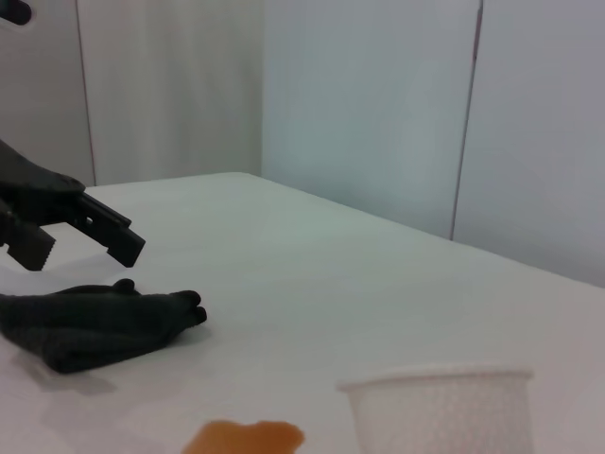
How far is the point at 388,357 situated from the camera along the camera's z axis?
361mm

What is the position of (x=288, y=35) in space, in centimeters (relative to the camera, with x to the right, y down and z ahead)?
(-2.8, -26.7, 79.4)

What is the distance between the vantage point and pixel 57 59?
1626 mm

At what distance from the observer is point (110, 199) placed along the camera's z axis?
2.362 ft

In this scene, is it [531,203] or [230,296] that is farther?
[531,203]

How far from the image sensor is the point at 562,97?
1.671 feet

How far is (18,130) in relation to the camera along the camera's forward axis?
162.3 centimetres

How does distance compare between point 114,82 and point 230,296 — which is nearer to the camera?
point 230,296

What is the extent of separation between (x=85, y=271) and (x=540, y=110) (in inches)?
16.86

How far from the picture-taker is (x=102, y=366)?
1.122 ft

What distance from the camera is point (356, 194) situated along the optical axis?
73.1 cm

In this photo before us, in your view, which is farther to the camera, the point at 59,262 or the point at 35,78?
the point at 35,78

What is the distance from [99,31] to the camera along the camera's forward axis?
1.575 meters

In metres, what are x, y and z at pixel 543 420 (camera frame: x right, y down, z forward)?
(0.123, 0.101, 0.305)

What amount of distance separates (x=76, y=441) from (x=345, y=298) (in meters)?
0.227

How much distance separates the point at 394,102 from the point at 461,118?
0.311 ft

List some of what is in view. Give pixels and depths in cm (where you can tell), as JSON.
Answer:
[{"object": "whitish plastic cup", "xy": [437, 410]}, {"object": "black rag", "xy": [95, 324], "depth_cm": 35.1}]

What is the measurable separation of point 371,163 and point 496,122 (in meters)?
0.178
